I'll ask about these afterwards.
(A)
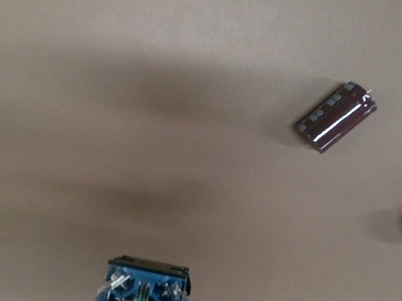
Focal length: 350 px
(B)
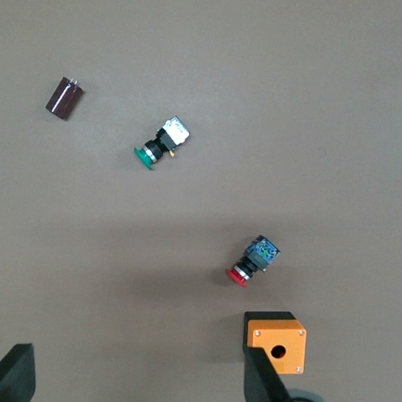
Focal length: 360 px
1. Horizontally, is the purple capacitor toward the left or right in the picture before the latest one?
right
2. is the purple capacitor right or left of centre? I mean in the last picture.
left
